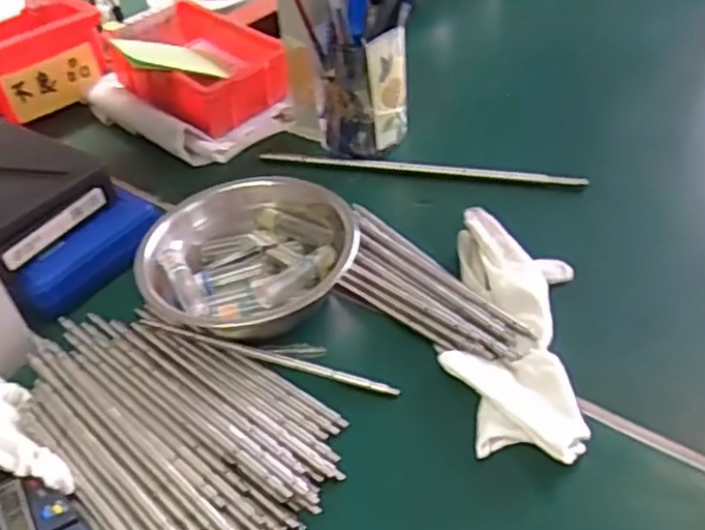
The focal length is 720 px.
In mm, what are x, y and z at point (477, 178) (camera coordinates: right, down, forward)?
(91, -63, 525)

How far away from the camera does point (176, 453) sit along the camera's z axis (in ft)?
1.18

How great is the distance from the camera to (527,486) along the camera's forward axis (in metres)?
0.34

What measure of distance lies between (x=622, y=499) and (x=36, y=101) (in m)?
0.57

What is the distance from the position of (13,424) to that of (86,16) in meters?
0.40

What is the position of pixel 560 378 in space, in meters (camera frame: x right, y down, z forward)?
(0.107, 0.058, 0.370)

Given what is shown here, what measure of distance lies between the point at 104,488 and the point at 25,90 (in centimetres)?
41.2

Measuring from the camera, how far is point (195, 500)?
1.124ft

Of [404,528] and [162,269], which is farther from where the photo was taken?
[162,269]

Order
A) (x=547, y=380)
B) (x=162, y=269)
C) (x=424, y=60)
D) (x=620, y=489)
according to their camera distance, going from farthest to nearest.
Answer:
1. (x=424, y=60)
2. (x=162, y=269)
3. (x=547, y=380)
4. (x=620, y=489)

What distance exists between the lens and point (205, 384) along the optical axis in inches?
15.67

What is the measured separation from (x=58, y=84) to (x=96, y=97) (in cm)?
4.4

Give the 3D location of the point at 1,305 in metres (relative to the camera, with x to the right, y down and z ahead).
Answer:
(-0.199, 0.023, 0.408)

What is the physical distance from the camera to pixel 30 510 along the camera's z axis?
34.5 cm

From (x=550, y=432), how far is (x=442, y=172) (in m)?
0.24

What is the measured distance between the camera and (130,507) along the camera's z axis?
346 millimetres

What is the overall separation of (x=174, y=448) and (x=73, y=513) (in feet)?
0.18

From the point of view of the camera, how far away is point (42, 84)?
63.5 cm

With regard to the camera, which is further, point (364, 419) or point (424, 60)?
point (424, 60)

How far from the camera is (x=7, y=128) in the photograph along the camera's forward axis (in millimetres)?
500

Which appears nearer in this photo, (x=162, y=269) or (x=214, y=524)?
(x=214, y=524)

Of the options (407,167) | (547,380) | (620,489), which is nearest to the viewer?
(620,489)

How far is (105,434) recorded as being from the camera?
1.226 ft
